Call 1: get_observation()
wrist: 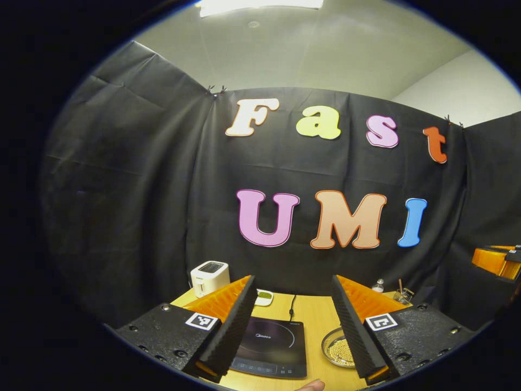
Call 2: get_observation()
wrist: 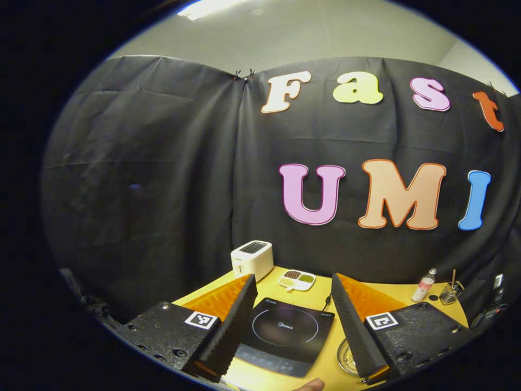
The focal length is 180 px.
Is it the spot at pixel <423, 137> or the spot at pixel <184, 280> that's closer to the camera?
It's the spot at pixel <423, 137>.
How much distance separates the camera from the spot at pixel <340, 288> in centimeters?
Roughly 11.2 cm.
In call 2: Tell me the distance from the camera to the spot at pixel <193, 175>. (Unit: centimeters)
About 85.5 cm from the camera.
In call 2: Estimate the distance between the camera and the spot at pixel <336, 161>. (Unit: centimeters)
Its depth is about 64.4 cm.
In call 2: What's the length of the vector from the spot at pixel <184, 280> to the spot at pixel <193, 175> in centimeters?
Somewhere around 63.0 cm.
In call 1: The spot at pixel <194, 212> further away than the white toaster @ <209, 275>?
Yes
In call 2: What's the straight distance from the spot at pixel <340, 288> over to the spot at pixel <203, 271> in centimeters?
Approximately 92.5 cm.
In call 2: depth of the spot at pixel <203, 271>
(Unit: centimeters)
Roughly 85.3 cm.
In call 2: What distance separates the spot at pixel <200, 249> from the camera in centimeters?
It's about 86.3 cm away.
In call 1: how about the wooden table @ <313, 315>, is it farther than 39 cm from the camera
Yes
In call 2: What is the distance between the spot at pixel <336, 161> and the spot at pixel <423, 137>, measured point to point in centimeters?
About 40.2 cm apart.
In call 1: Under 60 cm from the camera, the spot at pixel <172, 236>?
No
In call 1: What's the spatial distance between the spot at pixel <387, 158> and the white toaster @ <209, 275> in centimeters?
I'd say 104.9 cm.
